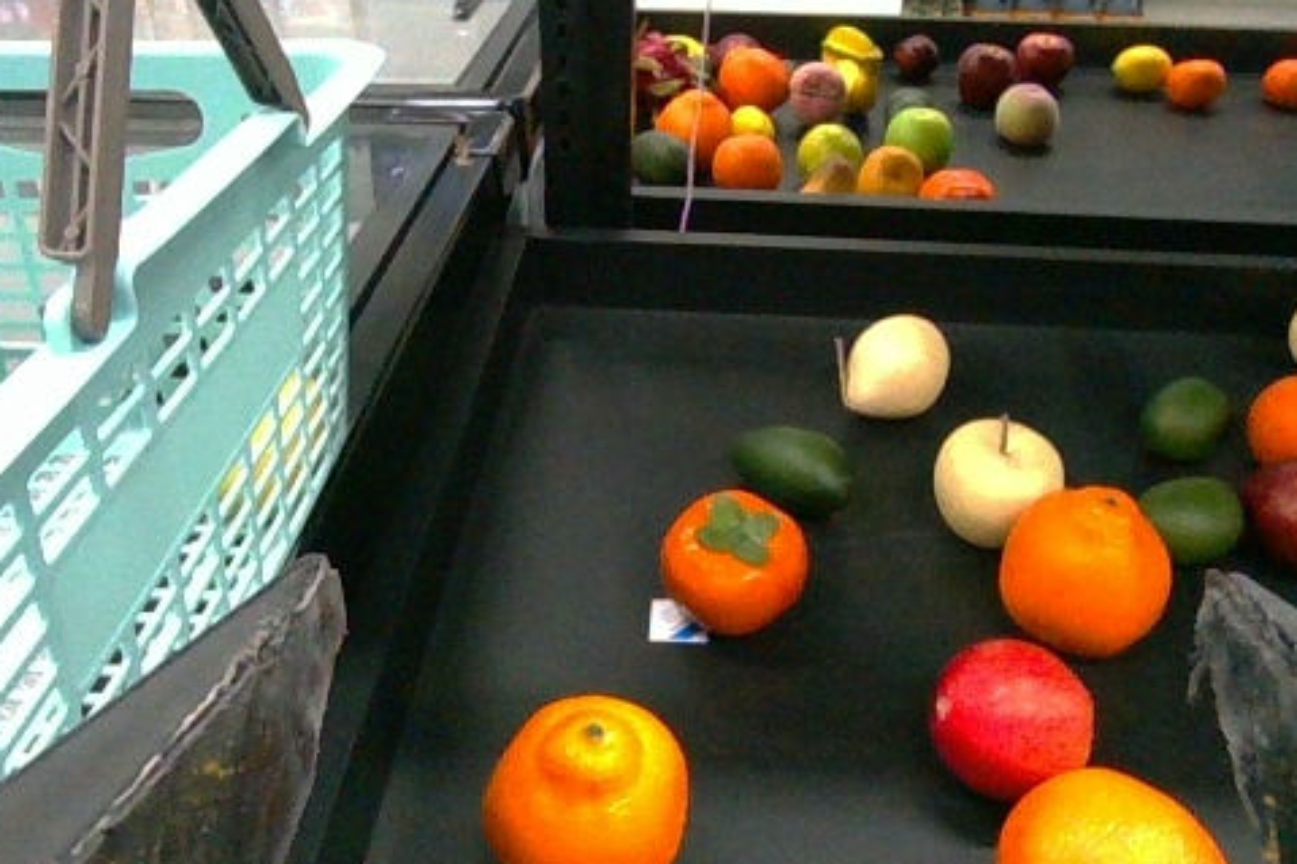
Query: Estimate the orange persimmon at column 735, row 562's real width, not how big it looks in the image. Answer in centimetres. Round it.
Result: 8cm
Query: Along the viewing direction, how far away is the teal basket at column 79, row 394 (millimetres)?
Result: 237mm
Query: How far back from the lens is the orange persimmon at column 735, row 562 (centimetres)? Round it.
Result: 62cm
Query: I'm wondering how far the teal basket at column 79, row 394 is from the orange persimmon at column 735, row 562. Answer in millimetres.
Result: 434mm
